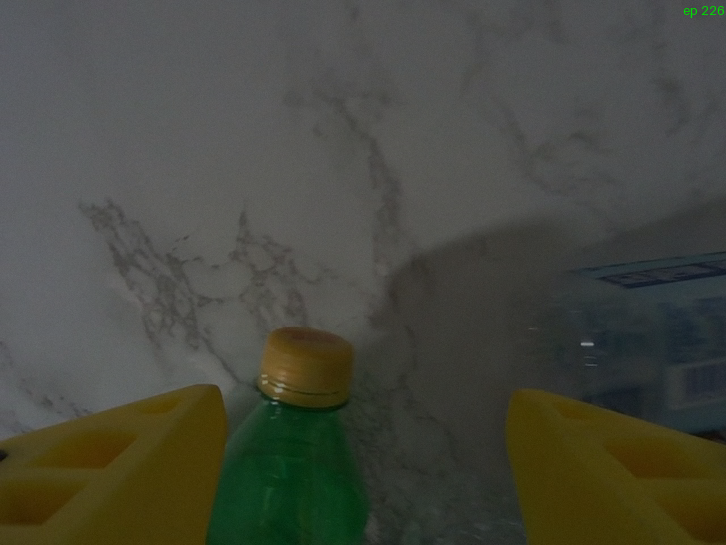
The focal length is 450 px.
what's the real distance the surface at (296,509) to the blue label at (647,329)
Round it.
Around 0.13 meters, point to point.
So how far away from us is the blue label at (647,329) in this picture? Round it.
0.14 meters from the camera.
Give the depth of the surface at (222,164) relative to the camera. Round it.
The depth is 0.16 meters.
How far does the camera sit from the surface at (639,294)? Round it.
Close to 0.14 meters.
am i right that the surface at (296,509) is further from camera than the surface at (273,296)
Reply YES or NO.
NO
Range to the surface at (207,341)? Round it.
Looks like 0.17 meters.
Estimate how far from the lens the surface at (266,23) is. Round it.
Roughly 0.16 meters from the viewpoint.
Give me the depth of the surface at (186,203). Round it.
Close to 0.16 meters.
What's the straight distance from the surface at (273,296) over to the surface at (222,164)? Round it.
Roughly 0.05 meters in a straight line.
